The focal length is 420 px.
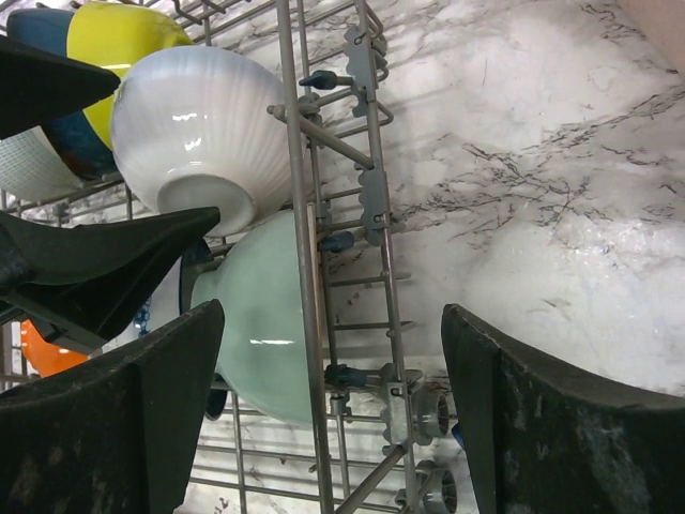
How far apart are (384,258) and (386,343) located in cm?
9.9

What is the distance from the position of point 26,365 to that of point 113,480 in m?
0.466

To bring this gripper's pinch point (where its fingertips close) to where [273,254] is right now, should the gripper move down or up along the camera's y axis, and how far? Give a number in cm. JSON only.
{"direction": "up", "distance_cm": 2.2}

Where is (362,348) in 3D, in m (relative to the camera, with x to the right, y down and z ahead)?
(0.012, 0.064, 0.304)

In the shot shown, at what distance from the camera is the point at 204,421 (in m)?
0.371

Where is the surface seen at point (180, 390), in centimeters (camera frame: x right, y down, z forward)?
(-4.5, 3.5, 11.3)

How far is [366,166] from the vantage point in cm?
21.4

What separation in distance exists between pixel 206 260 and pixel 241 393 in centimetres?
7.5

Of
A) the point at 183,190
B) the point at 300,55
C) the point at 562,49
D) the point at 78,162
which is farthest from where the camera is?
the point at 300,55

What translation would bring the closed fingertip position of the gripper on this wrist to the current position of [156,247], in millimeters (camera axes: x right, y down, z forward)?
(-74, -25, 27)

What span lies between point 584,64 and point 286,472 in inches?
13.84

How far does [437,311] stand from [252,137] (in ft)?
0.525

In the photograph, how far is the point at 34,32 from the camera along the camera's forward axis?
256mm

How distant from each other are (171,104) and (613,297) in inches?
10.26

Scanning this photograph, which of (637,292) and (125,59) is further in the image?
(125,59)

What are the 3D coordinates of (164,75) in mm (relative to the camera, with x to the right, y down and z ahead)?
(-93, -95, 213)

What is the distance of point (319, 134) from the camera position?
16.9 cm

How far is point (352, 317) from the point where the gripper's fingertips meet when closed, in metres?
0.162

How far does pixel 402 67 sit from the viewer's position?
0.301m

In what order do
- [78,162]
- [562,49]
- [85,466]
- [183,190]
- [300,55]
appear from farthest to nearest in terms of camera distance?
1. [300,55]
2. [78,162]
3. [562,49]
4. [183,190]
5. [85,466]

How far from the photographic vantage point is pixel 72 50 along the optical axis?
0.254 metres

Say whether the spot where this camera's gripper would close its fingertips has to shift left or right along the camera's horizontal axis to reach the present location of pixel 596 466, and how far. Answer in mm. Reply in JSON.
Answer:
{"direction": "right", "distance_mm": 41}

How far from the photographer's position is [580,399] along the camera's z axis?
0.065 metres

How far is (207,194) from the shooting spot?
229 millimetres

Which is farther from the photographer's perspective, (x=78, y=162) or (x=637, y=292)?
(x=78, y=162)

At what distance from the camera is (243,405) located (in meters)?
0.351
